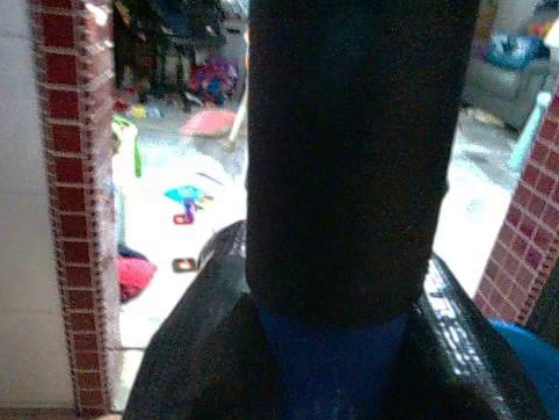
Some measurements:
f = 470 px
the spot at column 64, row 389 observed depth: 96.6 centimeters
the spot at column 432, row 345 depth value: 6.1 centimeters
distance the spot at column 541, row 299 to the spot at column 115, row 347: 93.5 centimeters
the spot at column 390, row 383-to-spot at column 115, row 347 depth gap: 95.4 centimeters
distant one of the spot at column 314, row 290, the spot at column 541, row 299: the spot at column 541, row 299
